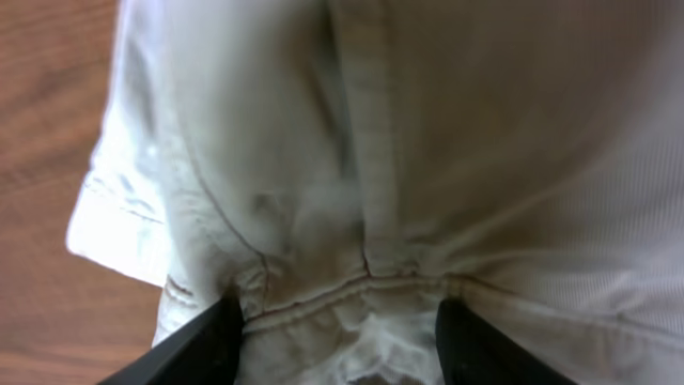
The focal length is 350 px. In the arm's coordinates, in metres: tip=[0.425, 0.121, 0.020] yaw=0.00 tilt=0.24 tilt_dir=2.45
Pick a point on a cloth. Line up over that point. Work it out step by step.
Cloth: at (374, 156)
Spot straight below the gripper: (350, 278)
Offset right in the picture ≈ 0.006 m
Offset up in the picture ≈ 0.040 m
Picture right, in the arm's axes = (cos(yaw), sin(yaw)) = (cos(0.00), sin(0.00)) = (1.000, 0.000)
Picture up, in the arm's axes = (-sin(yaw), cos(yaw)) = (0.000, 1.000)
Move = offset right × picture right + offset up × picture up = 0.006 × (1.000, 0.000) + 0.040 × (0.000, 1.000) = (0.006, 0.040) m
Goal = tip + move = (0.425, 0.121) + (0.006, 0.040) = (0.431, 0.161) m
Distance to move = √(0.006² + 0.040²) = 0.040 m
Lined up to begin with (within 0.02 m)? 0.040 ≥ 0.02, so no
